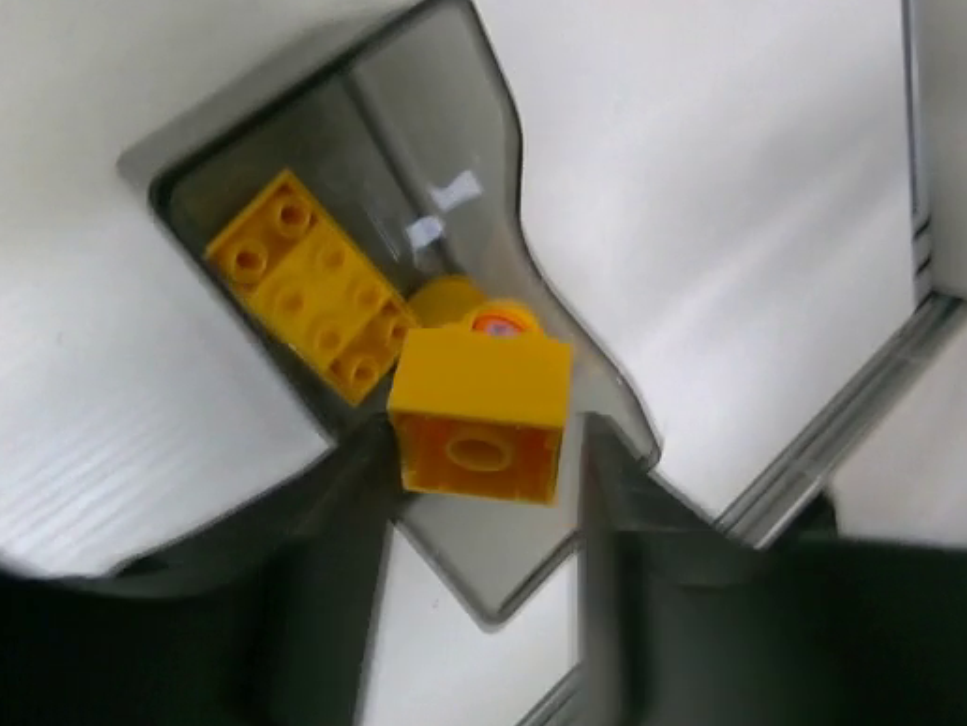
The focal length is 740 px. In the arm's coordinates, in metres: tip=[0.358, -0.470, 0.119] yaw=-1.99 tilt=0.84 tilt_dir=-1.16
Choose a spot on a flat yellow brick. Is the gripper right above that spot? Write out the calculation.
Flat yellow brick: at (308, 282)
Where the gripper would land: (319, 345)
Gap right in the picture: about -0.002 m
Gap up in the picture: about 0.019 m
Picture right, in the arm's axes = (cos(yaw), sin(yaw)) = (cos(-1.99), sin(-1.99)) = (-0.407, -0.913)
Picture up, in the arm's axes = (-sin(yaw), cos(yaw)) = (0.913, -0.407)
Move = gap right * picture right + gap up * picture up = -0.002 * (-0.407, -0.913) + 0.019 * (0.913, -0.407) = (0.018, -0.006) m
Goal = tip + move = (0.358, -0.470) + (0.018, -0.006) = (0.376, -0.476) m
Distance to move = sqrt(0.018^2 + (-0.006)^2) = 0.019 m
Lined up (within 0.02 m)? 0.019 < 0.02, so yes
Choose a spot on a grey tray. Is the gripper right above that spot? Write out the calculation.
Grey tray: at (482, 81)
Where the gripper would land: (319, 345)
Gap right in the picture: about 0.069 m
Gap up in the picture: about 0.073 m
Picture right, in the arm's axes = (cos(yaw), sin(yaw)) = (cos(-1.99), sin(-1.99)) = (-0.407, -0.913)
Picture up, in the arm's axes = (-sin(yaw), cos(yaw)) = (0.913, -0.407)
Move = gap right * picture right + gap up * picture up = 0.069 * (-0.407, -0.913) + 0.073 * (0.913, -0.407) = (0.039, -0.093) m
Goal = tip + move = (0.358, -0.470) + (0.039, -0.093) = (0.397, -0.563) m
Distance to move = sqrt(0.039^2 + (-0.093)^2) = 0.101 m
Lined up (within 0.02 m)? 0.101 >= 0.02, so no
